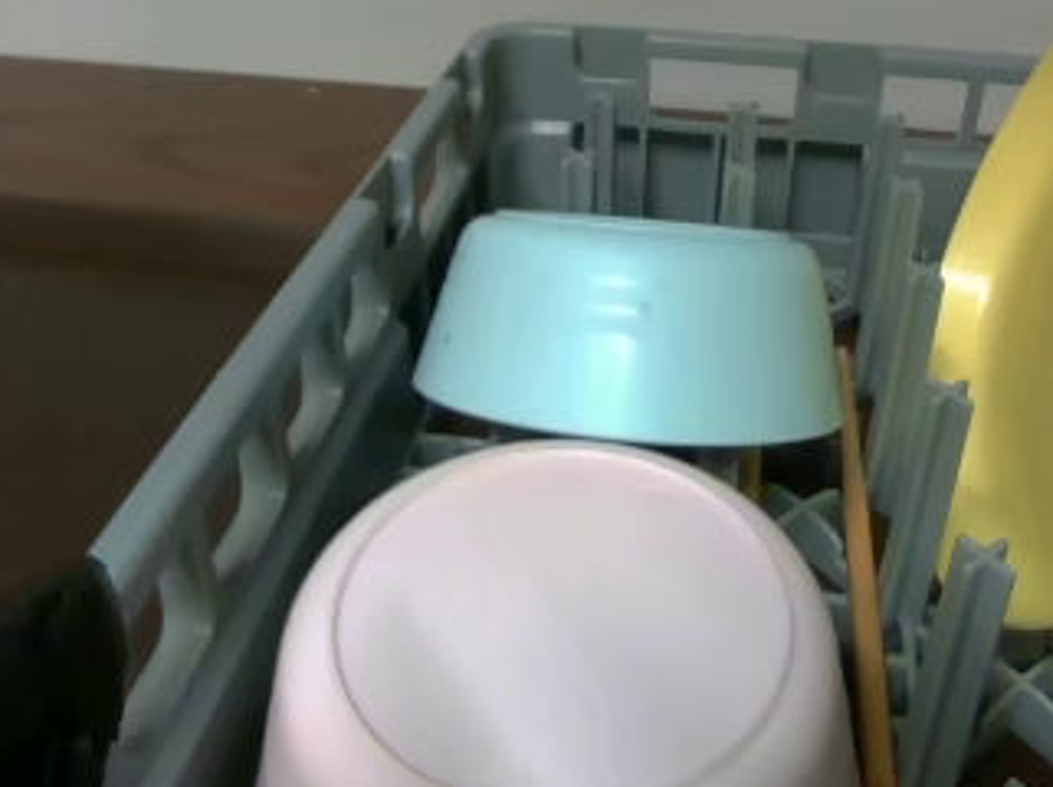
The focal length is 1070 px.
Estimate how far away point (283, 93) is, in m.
0.627
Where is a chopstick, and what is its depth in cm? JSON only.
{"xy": [874, 693], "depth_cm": 26.1}
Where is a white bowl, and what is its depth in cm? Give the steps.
Location: (559, 683)
Edges: (283, 647), (834, 647)
Apparent size = 834 - 283 = 551 px
True size ≈ 9.5 cm
Depth = focal length · true size / apparent size = 1070 · 9.5 / 551 = 18.4 cm
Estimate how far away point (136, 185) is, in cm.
51.9
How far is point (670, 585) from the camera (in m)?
0.193
